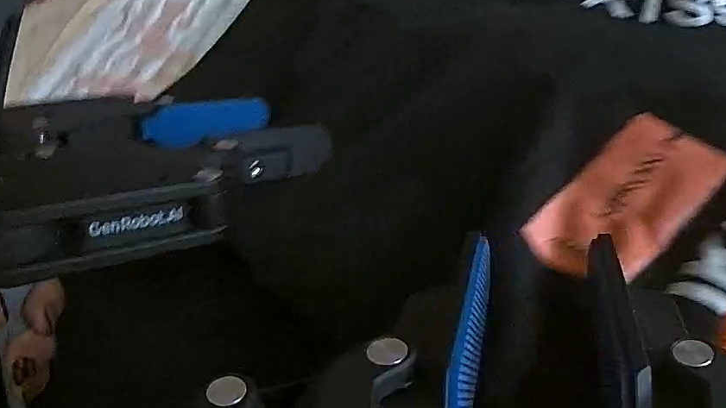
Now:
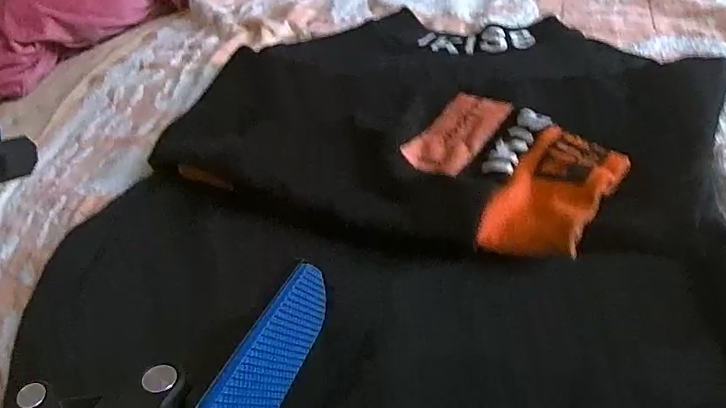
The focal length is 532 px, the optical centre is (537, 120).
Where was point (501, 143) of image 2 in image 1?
[715, 248]
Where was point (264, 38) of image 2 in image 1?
out of view
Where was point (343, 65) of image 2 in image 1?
[436, 13]
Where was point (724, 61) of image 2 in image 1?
out of view
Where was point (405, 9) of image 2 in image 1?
out of view
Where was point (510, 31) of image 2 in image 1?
out of view
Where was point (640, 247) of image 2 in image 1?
out of view
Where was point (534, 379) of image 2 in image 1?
out of view
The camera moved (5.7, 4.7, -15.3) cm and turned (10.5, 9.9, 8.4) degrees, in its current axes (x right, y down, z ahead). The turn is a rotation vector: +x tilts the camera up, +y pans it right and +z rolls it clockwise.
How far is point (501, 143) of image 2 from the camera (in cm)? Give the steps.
In image 1: (715, 248)
Lens distortion: too large to triangulate
Depth ≈ 30.0 cm
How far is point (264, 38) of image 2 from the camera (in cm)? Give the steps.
In image 1: out of view, so can't triangulate
Depth ≈ 46.1 cm
